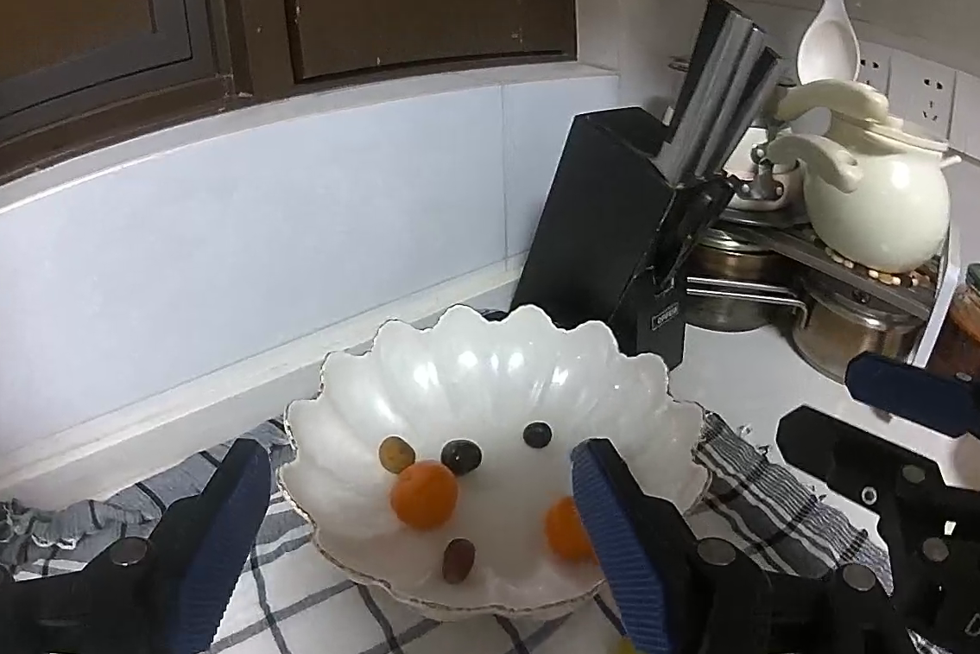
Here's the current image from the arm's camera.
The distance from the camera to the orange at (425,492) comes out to 12.8 in.
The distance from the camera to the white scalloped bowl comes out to 17.5 in.
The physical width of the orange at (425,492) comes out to 1.6 in.
